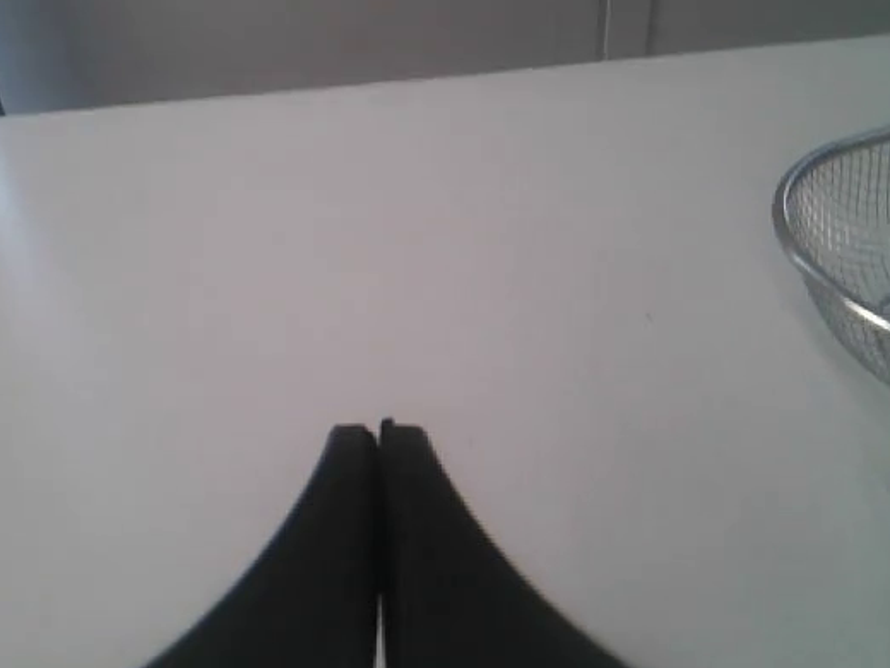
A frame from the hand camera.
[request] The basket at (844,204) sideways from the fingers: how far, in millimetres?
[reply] My estimate is 241 mm to the right.
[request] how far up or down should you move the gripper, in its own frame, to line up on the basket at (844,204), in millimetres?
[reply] Go 52 mm down.
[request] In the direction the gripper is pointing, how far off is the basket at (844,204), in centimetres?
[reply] 31.2 cm or so.
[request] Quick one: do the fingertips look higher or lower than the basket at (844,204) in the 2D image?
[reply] In the 2D image, the fingertips appear lower than the basket at (844,204).
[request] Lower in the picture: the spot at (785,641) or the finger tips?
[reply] The spot at (785,641) is lower in the picture.
